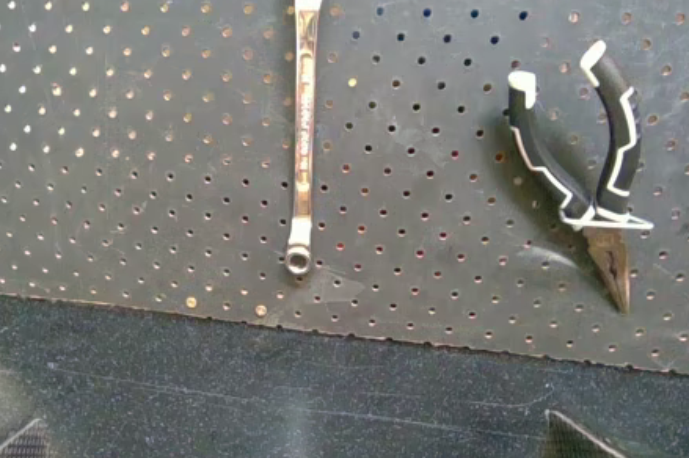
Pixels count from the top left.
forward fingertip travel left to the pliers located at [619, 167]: 20.4 cm.
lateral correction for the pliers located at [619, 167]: Right.
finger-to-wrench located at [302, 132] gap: 24.4 cm.
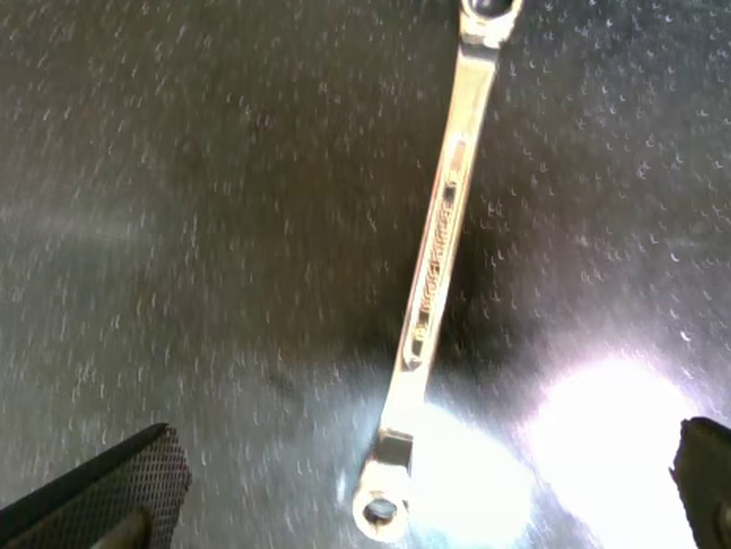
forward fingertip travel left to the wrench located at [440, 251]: 9.5 cm.
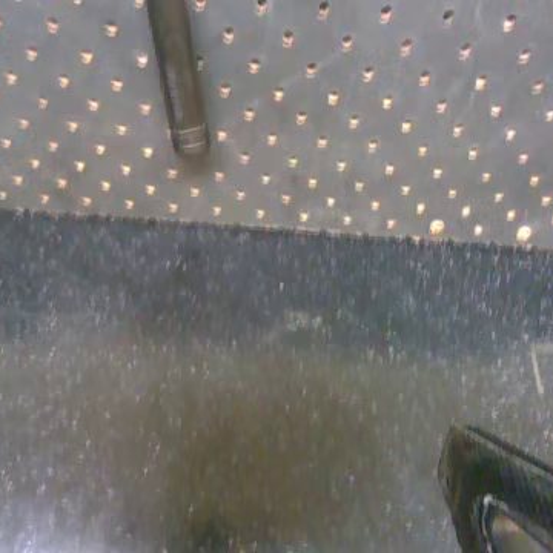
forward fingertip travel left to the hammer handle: 17.1 cm.
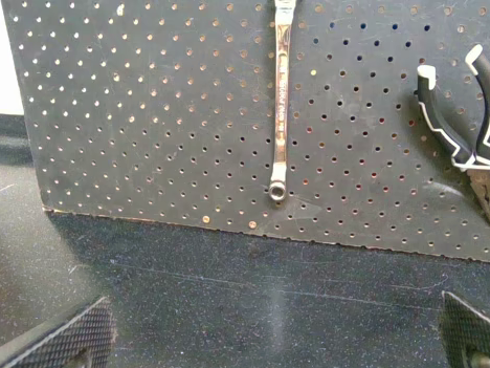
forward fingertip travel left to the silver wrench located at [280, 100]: 24.5 cm.
